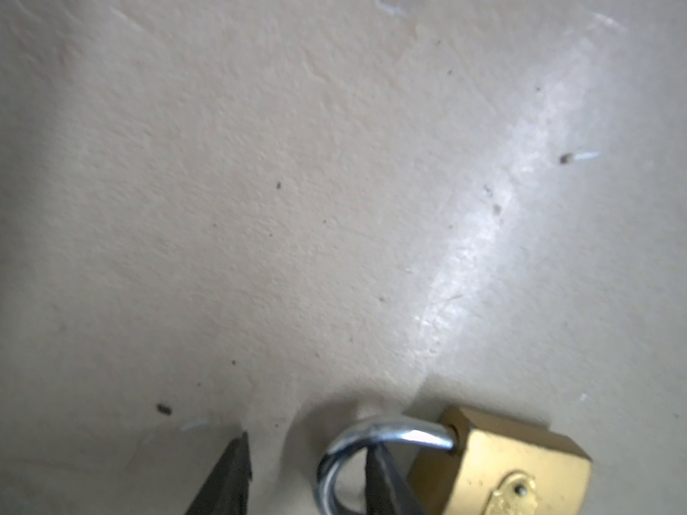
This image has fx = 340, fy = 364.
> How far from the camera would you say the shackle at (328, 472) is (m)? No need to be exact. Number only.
0.09
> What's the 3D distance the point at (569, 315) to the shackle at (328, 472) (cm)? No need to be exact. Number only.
8
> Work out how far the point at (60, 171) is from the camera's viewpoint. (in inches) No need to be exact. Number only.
3
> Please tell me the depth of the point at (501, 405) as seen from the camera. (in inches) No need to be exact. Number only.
4
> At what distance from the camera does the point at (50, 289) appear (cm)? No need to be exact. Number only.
8
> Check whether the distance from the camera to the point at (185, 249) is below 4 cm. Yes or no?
No.
